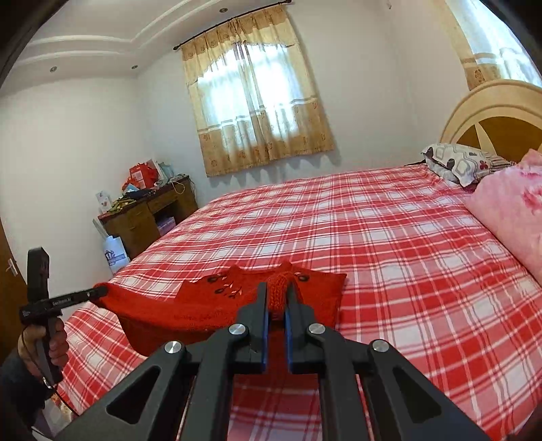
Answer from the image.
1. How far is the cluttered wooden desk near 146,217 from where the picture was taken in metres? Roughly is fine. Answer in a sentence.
It's 1.8 m away.
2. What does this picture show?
A bedroom where a red sweater lies on a bed with a red and white checked cover, with one sleeve stretched out toward a black gripper on the left.
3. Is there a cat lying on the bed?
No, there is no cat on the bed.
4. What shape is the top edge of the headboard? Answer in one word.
Curved
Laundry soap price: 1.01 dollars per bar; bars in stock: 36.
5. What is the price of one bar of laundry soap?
One bar of laundry soap costs 1.01 dollars.
